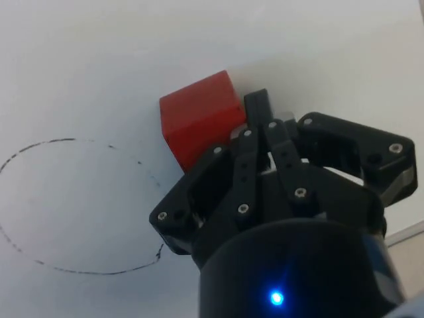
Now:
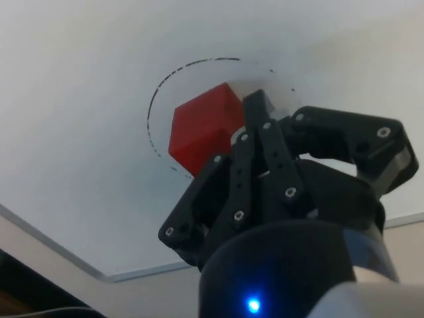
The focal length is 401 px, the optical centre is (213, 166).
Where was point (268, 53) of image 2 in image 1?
[102, 130]
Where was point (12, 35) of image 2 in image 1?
out of view
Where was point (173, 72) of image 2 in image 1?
[9, 159]
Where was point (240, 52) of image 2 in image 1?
[73, 131]
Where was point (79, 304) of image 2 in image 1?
out of view
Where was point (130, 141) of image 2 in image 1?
out of view
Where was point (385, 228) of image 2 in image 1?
hidden
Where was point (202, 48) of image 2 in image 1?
[32, 132]
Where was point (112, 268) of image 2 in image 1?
out of view
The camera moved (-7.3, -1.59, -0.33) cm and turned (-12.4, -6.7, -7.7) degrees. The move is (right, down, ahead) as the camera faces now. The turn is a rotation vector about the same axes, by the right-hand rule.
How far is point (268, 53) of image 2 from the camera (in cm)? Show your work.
Match in image 1: (102, 130)
Lens distortion: small
With the camera's turn undone = (102, 130) rotated by (12.4, 6.7, 7.7) degrees = (159, 30)
Disparity in x = 159 - 268 = -109 px
Pixels from centre = 159 - 213 = -54 px
Depth = (focal length × move right - pixels from centre × move ahead) / disparity = (401 × (-7.3) - (-54) × (-0.33)) / (-109) = (-2927.3 - 17.82) / (-109) = -2945.12 / (-109) = 27.0 cm
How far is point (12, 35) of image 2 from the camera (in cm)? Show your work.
Match in image 1: out of view, so can't triangulate
Estimated depth ≈ 28.0 cm
